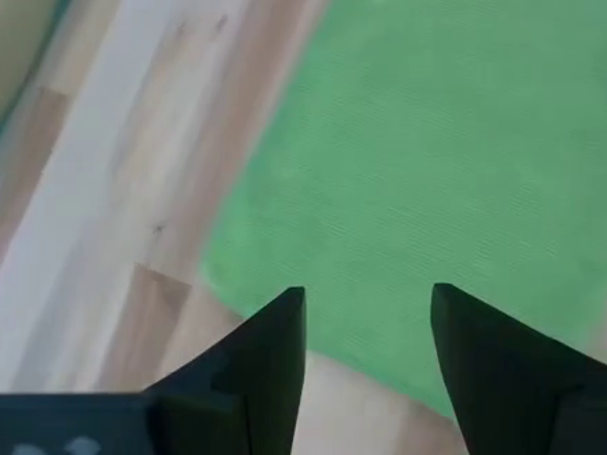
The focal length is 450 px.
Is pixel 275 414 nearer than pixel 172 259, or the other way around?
pixel 275 414

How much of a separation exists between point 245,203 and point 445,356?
172mm

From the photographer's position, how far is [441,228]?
22.0cm

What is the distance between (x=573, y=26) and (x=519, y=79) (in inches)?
1.54

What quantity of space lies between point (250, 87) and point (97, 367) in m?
0.18

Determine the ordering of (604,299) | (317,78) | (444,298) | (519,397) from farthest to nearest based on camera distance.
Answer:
(317,78), (604,299), (444,298), (519,397)

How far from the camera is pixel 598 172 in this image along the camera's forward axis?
0.21 metres

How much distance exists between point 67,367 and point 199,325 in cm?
8.5

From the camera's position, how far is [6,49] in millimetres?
285

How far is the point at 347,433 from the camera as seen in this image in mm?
214

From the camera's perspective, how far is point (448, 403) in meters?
0.20

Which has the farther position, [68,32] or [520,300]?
[68,32]

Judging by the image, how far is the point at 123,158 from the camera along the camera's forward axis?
277 millimetres

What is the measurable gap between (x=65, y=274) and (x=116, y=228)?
0.04 m

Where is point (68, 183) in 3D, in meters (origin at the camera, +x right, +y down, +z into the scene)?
(-0.146, -0.028, 0.284)

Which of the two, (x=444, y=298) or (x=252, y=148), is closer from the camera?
(x=444, y=298)

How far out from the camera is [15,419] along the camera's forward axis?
3.6 centimetres

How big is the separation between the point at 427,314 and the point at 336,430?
0.07m

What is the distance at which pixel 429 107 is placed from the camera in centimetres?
23.4

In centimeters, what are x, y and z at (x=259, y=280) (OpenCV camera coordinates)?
(-2.3, 2.8, 23.9)

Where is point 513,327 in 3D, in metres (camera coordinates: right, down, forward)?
(0.038, 0.018, 0.078)

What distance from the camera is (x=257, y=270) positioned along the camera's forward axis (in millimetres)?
241

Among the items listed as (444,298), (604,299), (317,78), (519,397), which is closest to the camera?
(519,397)
